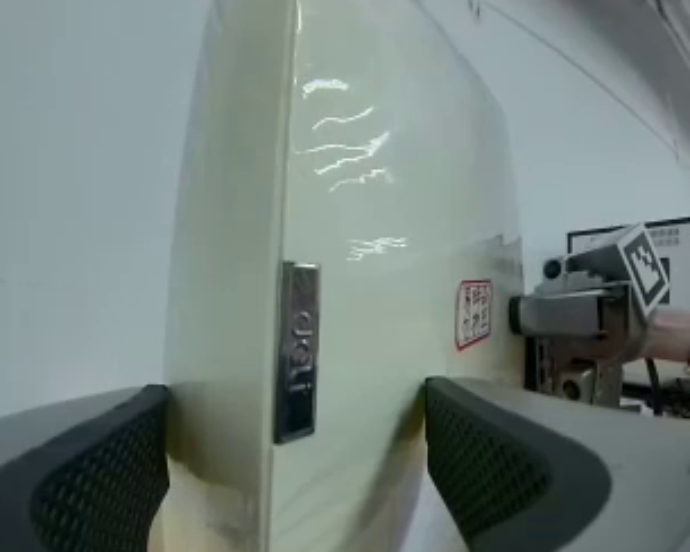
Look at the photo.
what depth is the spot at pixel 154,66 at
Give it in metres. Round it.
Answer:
The camera is 0.55 m from the spot at pixel 154,66.
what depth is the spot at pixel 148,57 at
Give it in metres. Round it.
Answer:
The camera is 0.54 m from the spot at pixel 148,57.
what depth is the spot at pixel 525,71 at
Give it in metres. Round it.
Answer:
The camera is 1.07 m from the spot at pixel 525,71.
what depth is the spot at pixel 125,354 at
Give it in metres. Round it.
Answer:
The camera is 0.55 m from the spot at pixel 125,354.
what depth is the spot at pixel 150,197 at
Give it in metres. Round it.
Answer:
The camera is 0.56 m from the spot at pixel 150,197.
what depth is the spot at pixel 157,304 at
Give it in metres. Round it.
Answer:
The camera is 0.58 m from the spot at pixel 157,304.
